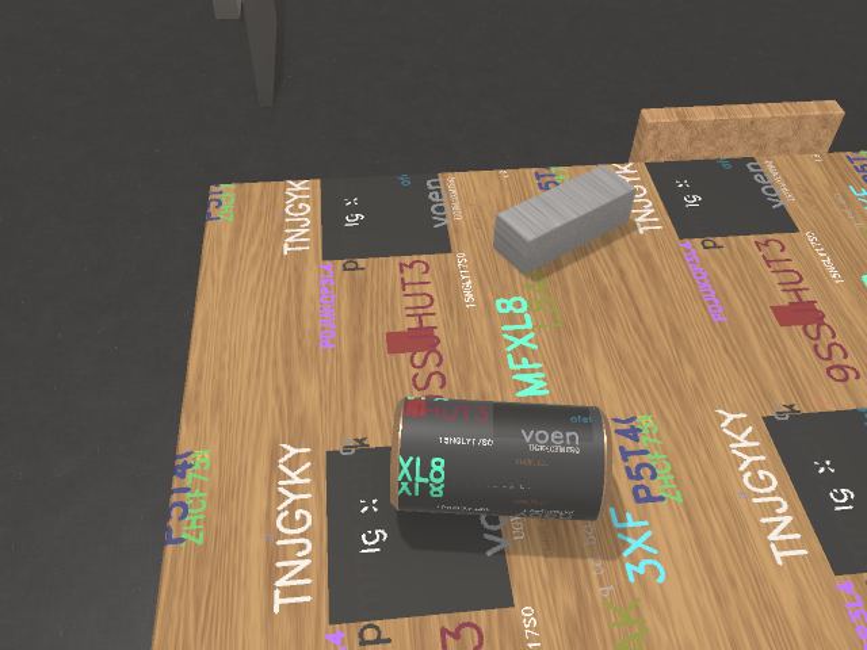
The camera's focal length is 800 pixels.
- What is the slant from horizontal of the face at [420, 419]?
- 3°
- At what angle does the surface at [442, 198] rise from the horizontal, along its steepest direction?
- 0°
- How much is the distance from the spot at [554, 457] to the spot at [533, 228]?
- 221 mm
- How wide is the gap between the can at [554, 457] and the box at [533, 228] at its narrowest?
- 155 mm
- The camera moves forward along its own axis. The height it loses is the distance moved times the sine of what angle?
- 48°
